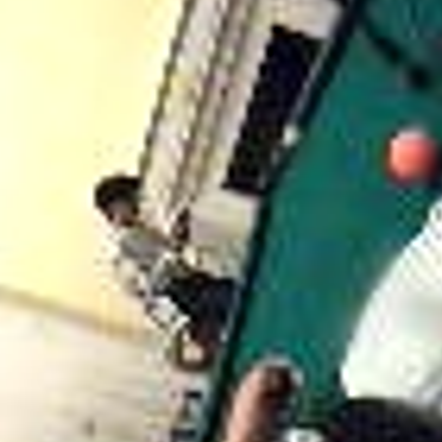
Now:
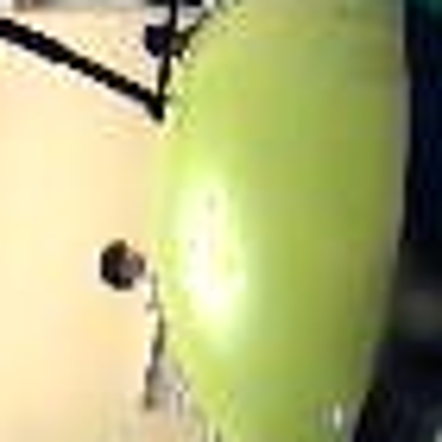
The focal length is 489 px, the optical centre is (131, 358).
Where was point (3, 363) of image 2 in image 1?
out of view
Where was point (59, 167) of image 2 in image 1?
out of view
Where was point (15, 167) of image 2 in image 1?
out of view
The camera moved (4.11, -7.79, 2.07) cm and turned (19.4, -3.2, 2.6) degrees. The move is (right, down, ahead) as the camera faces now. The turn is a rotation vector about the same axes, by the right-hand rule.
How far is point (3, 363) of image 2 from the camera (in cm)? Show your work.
In image 1: out of view, so can't triangulate
Estimated depth ≈ 400.1 cm
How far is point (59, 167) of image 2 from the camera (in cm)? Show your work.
In image 1: out of view, so can't triangulate
Estimated depth ≈ 391.0 cm
